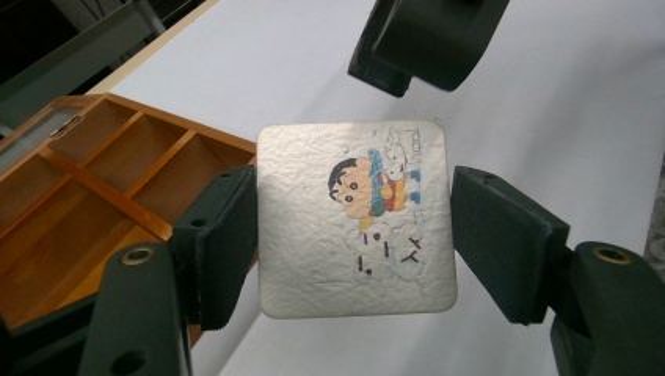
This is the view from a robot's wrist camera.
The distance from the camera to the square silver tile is 92 millimetres.
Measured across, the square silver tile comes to 52 millimetres.
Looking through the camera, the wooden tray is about 204 millimetres away.
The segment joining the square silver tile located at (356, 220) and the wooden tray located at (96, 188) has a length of 187 millimetres.
